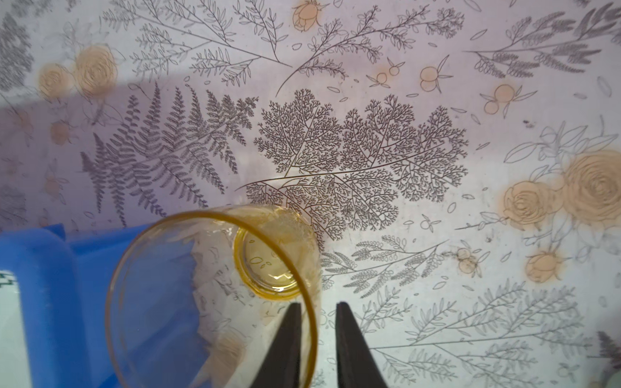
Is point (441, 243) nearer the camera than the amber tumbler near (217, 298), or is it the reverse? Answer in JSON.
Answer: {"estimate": "point (441, 243)"}
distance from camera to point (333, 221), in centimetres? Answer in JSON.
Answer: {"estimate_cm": 17.3}
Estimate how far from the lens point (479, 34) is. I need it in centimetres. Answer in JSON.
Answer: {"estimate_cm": 14.7}
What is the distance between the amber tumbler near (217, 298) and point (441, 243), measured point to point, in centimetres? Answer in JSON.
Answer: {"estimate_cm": 17.0}
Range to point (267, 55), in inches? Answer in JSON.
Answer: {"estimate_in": 6.7}
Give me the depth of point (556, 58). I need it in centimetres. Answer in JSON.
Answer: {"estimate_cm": 14.1}
